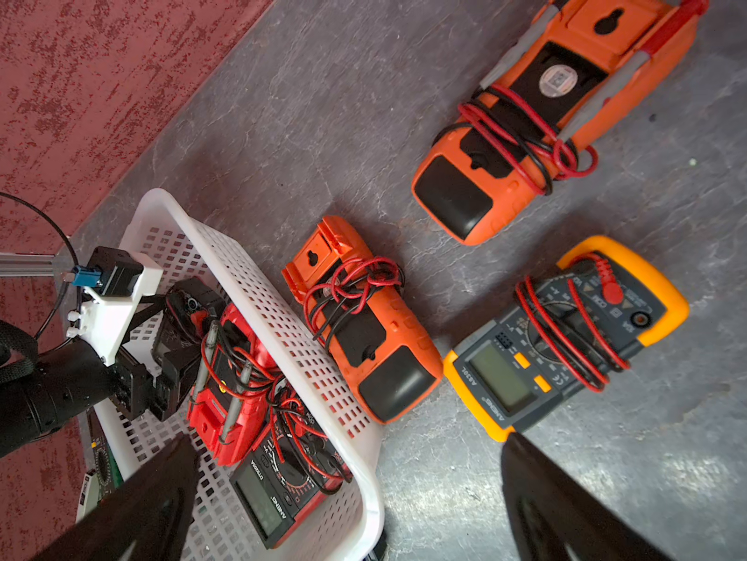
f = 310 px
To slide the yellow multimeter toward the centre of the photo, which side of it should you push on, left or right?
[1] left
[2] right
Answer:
2
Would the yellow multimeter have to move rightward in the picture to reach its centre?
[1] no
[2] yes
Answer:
1
